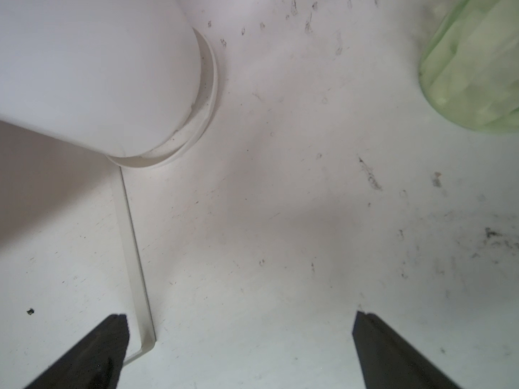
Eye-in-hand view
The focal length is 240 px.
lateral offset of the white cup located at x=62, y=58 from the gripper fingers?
Probably 0.068 meters left.
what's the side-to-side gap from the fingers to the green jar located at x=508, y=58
Approximately 0.107 meters right.
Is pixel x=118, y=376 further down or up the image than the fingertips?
Pixel x=118, y=376 is further down in the image.
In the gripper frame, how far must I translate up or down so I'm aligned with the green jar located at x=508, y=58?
Looks like 0.088 meters up.
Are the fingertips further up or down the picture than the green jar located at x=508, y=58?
The fingertips are further down in the picture.
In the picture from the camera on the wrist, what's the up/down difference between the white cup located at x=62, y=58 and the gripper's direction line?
The white cup located at x=62, y=58 is 0.088 meters up.
